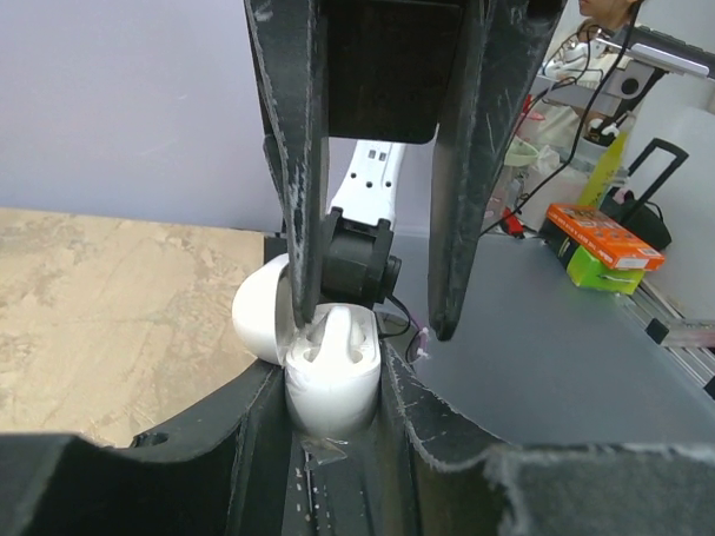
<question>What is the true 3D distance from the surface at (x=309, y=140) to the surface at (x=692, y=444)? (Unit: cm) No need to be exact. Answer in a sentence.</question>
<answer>They're about 57 cm apart.</answer>
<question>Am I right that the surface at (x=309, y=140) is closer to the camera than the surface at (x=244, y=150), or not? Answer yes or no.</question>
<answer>yes</answer>
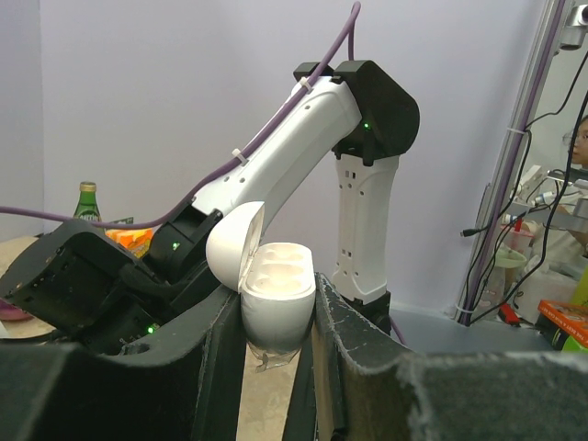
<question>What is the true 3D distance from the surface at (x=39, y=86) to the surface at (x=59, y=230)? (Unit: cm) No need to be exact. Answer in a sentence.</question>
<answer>They're about 78 cm apart.</answer>
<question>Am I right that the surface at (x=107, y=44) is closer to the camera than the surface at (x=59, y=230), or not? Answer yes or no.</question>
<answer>no</answer>
